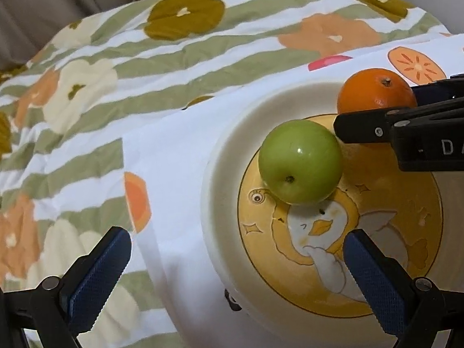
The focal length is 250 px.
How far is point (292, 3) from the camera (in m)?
0.634
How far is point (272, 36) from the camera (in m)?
0.591
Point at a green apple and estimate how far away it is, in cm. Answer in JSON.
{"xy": [300, 157], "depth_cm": 13.8}
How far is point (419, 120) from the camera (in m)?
0.082
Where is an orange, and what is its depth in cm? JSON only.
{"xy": [371, 88], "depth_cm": 13.5}
